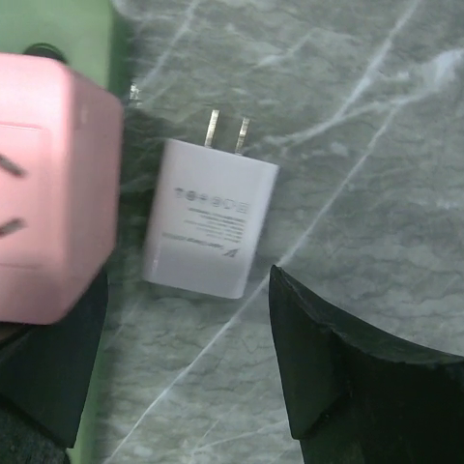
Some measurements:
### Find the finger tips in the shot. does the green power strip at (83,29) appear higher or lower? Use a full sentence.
In the shot, the green power strip at (83,29) appears higher than the finger tips.

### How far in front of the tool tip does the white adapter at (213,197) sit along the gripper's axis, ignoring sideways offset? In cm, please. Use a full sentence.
The along-axis distance from the fingertips to the white adapter at (213,197) works out to 2.4 centimeters.

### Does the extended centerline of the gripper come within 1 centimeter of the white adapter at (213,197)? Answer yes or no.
No.

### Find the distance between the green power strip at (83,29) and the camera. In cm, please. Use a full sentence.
Judging by eye, the green power strip at (83,29) is 12.9 centimeters from the camera.

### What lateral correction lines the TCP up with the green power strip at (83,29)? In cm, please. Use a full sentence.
Taken left-right from the claw, the green power strip at (83,29) is located 3.5 centimeters to the left.

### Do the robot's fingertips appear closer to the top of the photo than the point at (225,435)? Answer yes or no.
Yes.

